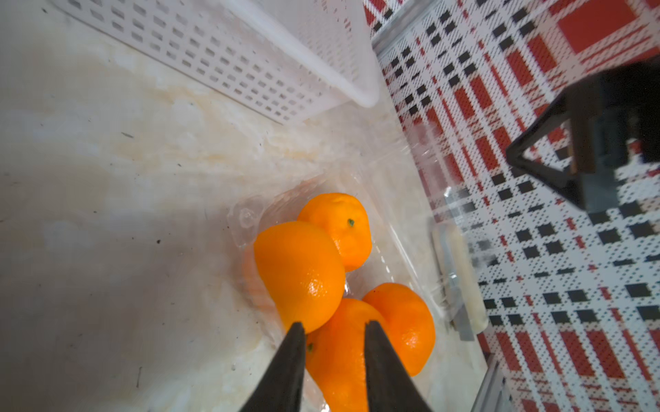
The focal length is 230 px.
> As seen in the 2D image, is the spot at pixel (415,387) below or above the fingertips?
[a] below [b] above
[a] below
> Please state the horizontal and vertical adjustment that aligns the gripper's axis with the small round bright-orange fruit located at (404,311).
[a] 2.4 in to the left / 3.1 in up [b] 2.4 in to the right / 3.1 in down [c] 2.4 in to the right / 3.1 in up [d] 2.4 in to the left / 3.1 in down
[b] 2.4 in to the right / 3.1 in down
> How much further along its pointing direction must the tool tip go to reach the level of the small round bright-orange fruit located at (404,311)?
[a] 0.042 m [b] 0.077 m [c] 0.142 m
[b] 0.077 m
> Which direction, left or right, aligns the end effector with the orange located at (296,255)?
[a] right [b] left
[b] left
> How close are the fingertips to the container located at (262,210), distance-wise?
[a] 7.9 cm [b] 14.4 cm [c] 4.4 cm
[b] 14.4 cm
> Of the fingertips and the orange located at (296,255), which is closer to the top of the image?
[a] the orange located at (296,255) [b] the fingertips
[a] the orange located at (296,255)
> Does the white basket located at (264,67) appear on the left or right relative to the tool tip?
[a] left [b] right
[a] left
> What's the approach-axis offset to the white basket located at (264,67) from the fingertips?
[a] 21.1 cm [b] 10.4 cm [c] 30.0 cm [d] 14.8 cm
[d] 14.8 cm
